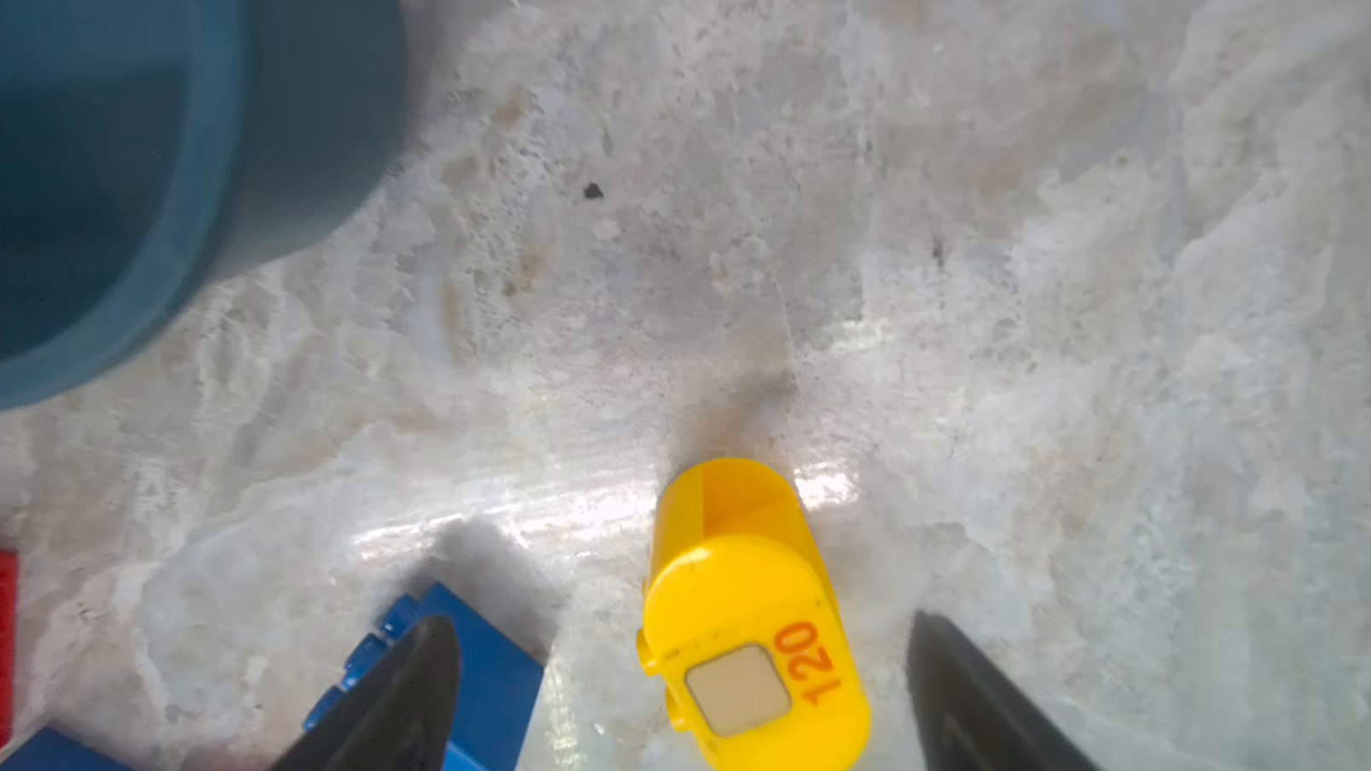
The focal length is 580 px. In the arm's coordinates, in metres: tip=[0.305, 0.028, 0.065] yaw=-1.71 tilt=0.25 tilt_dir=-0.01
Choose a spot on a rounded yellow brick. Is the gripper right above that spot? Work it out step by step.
Rounded yellow brick: pixel (750, 652)
Going straight down, the gripper lands at: (682, 552)
Offset right in the picture ≈ 0.015 m
Offset up in the picture ≈ -0.022 m
Picture right, in the arm's axes = (cos(yaw), sin(yaw)) = (cos(-1.71), sin(-1.71)) = (-0.139, -0.990)
Picture up, in the arm's axes = (-sin(yaw), cos(yaw)) = (0.990, -0.139)
Move = offset right × picture right + offset up × picture up = 0.015 × (-0.139, -0.990) + (-0.022) × (0.990, -0.139) = (-0.024, -0.012) m
New position = tip + move = (0.305, 0.028) + (-0.024, -0.012) = (0.281, 0.016) m
Length of the move = √((-0.024)² + (-0.012)²) = 0.027 m
Lined up (within 0.02 m)? 0.027 ≥ 0.02, so no
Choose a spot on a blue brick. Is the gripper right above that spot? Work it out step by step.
Blue brick: pixel (499, 695)
Going straight down, the gripper lands at: (682, 552)
Offset right in the picture ≈ -0.046 m
Offset up in the picture ≈ -0.048 m
Picture right, in the arm's axes = (cos(yaw), sin(yaw)) = (cos(-1.71), sin(-1.71)) = (-0.139, -0.990)
Picture up, in the arm's axes = (-sin(yaw), cos(yaw)) = (0.990, -0.139)
Move = offset right × picture right + offset up × picture up = -0.046 × (-0.139, -0.990) + (-0.048) × (0.990, -0.139) = (-0.041, 0.052) m
New position = tip + move = (0.305, 0.028) + (-0.041, 0.052) = (0.264, 0.080) m
Length of the move = √((-0.041)² + 0.052²) = 0.066 m
Lined up (within 0.02 m)? 0.066 ≥ 0.02, so no
